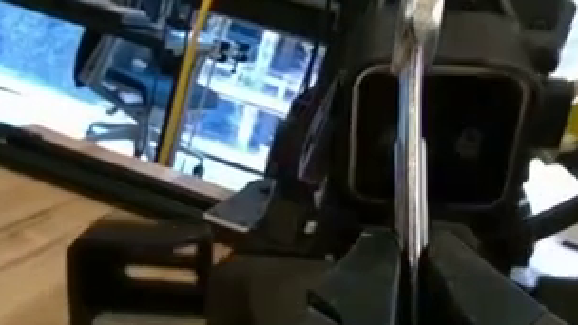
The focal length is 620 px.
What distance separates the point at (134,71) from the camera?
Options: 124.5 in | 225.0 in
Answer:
124.5 in
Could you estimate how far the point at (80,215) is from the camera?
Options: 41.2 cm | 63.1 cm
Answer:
63.1 cm
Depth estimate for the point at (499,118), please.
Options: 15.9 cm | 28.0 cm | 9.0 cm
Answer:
15.9 cm
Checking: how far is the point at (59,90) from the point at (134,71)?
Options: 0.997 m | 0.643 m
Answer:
0.643 m
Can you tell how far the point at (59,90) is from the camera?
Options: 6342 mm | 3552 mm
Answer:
3552 mm
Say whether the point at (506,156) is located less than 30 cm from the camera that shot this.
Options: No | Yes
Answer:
Yes
